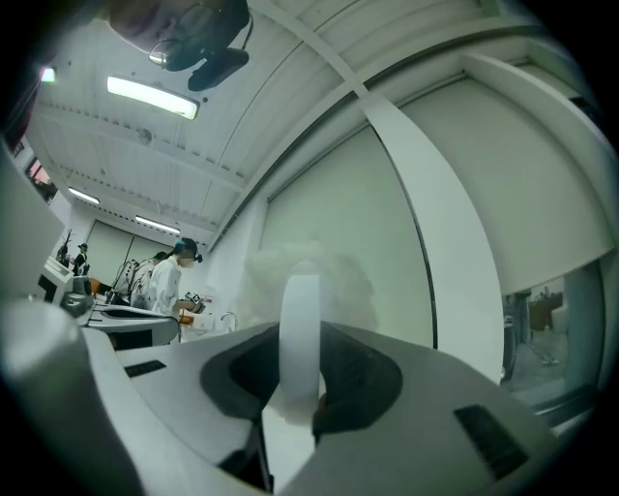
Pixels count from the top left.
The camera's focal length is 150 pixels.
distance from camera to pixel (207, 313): 189.9 centimetres
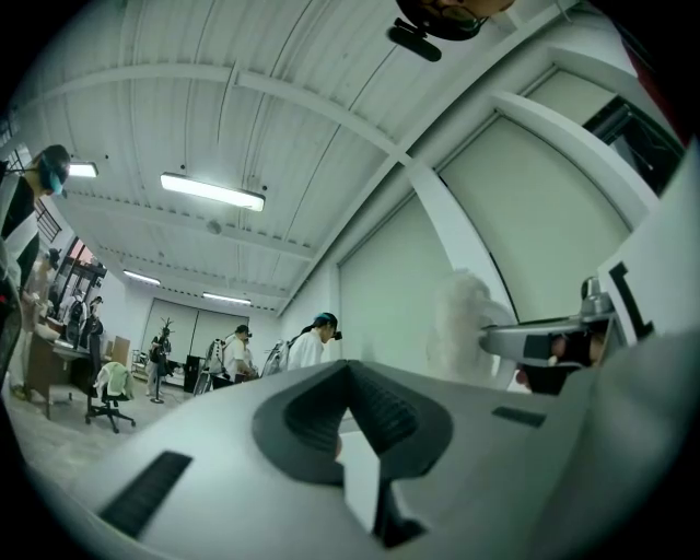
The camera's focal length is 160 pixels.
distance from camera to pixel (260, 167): 142.3 centimetres
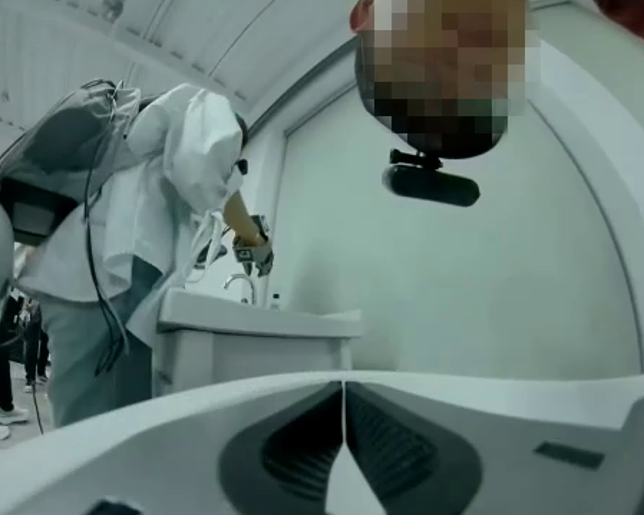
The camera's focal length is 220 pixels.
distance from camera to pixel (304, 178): 145.6 centimetres
